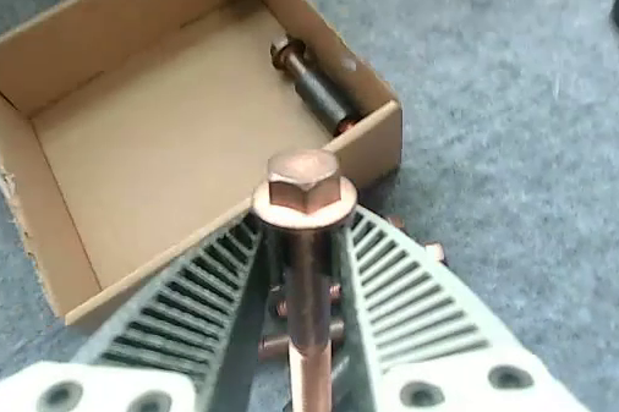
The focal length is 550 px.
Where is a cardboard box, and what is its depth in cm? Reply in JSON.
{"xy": [136, 108], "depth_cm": 30.5}
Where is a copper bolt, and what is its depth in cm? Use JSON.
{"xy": [272, 346], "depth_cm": 22.7}
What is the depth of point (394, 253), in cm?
10.2
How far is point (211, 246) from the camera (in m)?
0.111
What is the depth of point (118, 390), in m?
0.073
